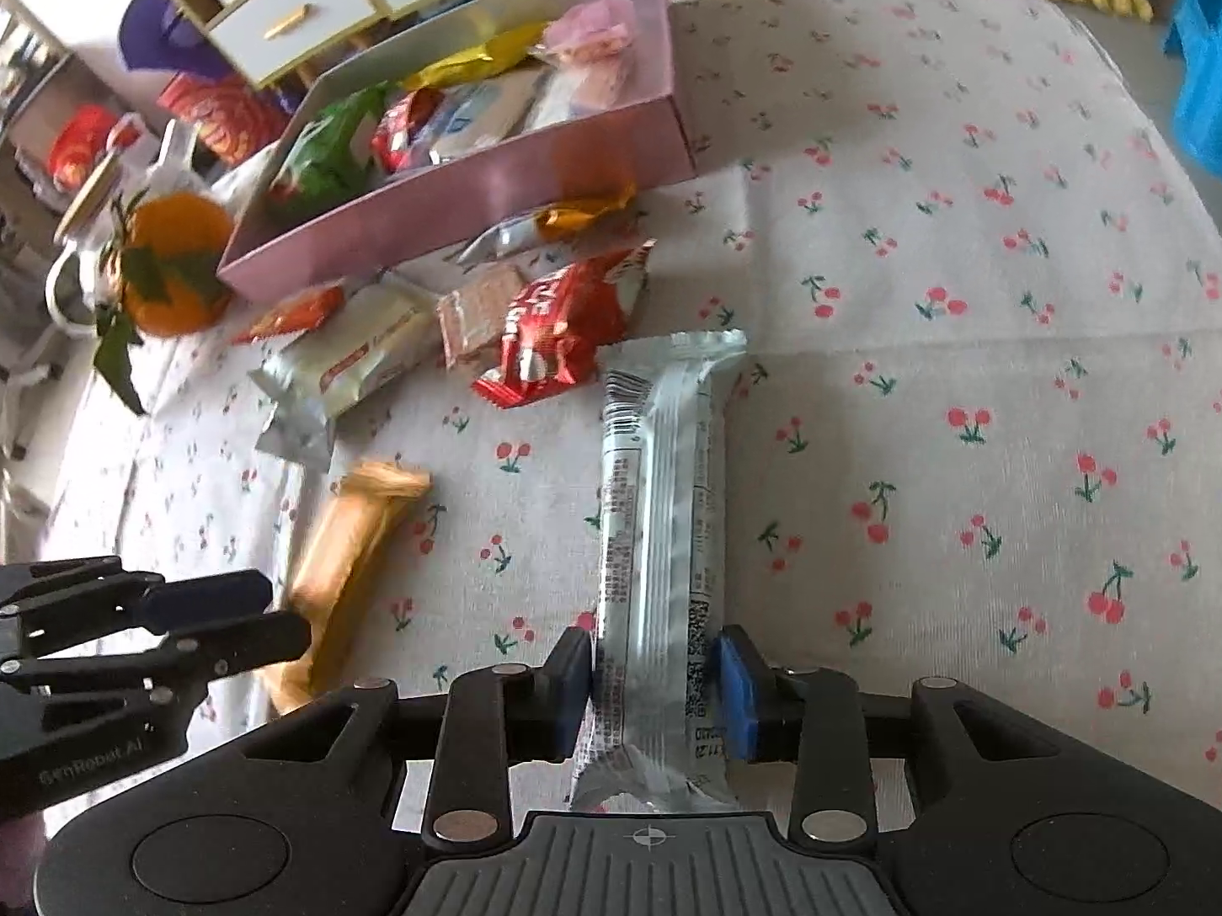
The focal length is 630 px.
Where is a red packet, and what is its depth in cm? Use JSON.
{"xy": [577, 311], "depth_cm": 19.4}
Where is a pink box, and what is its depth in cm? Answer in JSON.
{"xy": [423, 211], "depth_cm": 24.9}
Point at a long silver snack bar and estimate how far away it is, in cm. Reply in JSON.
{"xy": [652, 743], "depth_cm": 12.0}
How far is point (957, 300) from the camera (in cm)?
18.7
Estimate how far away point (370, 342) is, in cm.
23.5
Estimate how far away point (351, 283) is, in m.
0.25
